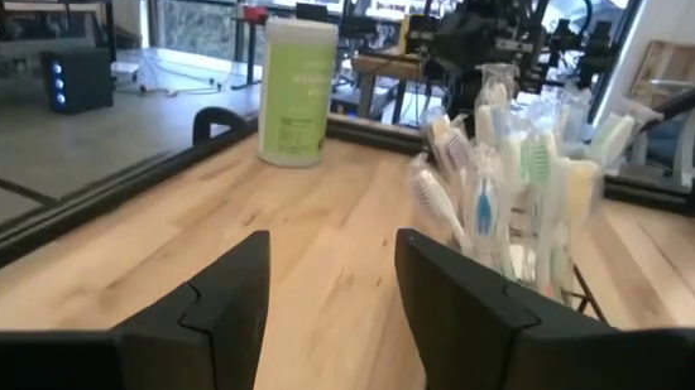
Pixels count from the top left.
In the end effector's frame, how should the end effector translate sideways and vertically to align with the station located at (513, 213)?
Right: 109 mm; down: 44 mm.
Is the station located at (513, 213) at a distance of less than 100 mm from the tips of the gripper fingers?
No.
